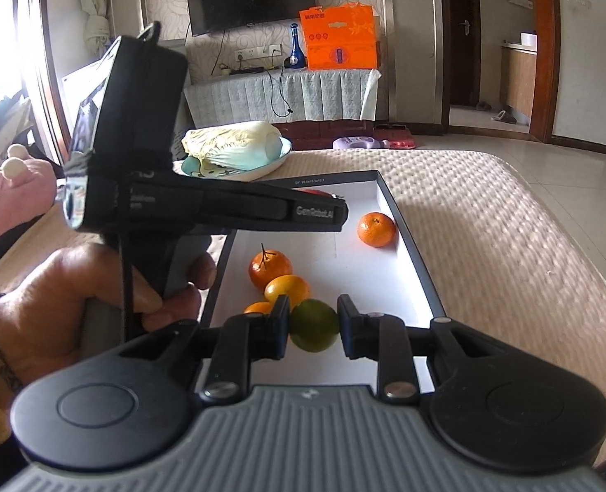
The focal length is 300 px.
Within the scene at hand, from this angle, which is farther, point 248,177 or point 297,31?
point 297,31

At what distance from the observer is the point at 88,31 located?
1573mm

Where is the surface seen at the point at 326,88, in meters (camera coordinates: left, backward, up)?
(-0.130, -1.588, 0.900)

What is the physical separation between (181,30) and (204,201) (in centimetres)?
249.5

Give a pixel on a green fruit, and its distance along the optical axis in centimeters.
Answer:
(314,325), 11.4 centimeters

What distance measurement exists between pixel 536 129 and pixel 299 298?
2.800 m

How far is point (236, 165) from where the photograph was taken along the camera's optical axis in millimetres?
502

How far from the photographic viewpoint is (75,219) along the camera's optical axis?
0.099m

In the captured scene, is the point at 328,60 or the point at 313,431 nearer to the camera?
the point at 313,431

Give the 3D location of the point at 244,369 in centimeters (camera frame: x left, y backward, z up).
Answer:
(1.3, -6.5, -2.8)

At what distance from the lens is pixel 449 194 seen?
1.312ft

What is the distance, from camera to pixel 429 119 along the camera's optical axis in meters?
1.959

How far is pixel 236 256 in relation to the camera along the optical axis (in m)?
0.318

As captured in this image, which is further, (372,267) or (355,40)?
(355,40)

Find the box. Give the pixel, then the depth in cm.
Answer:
[414, 262], 25.4 cm

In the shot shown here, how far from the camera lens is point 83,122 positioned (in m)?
0.100

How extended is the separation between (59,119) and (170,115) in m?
2.591

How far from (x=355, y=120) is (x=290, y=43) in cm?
78.8

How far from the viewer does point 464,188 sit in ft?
1.348
